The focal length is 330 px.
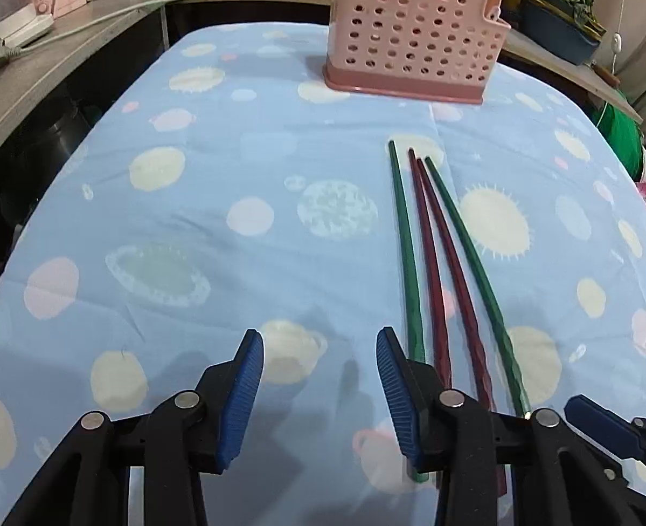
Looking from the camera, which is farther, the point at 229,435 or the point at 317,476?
the point at 317,476

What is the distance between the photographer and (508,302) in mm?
186

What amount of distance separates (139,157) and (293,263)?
15.6cm

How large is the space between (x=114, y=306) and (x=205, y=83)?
243 millimetres

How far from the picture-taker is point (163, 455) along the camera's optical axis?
0.186ft

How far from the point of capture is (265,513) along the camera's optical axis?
117 millimetres

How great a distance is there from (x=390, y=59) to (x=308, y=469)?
1.075 feet

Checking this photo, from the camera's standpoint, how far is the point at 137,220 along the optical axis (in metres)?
0.19

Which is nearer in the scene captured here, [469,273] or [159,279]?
[159,279]

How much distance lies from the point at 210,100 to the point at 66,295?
0.700 feet

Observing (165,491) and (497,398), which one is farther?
(497,398)

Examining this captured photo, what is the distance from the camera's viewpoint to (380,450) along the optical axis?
0.454ft

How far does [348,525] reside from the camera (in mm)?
117

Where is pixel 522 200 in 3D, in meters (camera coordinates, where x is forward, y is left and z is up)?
(0.236, -0.166, 0.050)

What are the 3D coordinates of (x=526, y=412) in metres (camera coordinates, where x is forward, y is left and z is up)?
(0.149, -0.116, -0.086)

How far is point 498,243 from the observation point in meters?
0.21

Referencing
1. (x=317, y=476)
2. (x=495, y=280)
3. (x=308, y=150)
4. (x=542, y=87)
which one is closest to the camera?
(x=317, y=476)

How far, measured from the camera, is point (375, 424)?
14.5 centimetres

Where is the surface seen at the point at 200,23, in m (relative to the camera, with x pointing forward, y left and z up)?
(0.501, 0.244, 0.475)

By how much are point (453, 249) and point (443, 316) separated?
4.8cm

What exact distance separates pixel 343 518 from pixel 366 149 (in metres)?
0.24

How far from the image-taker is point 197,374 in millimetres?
149

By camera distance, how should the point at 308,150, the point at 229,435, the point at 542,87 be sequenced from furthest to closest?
the point at 542,87, the point at 308,150, the point at 229,435
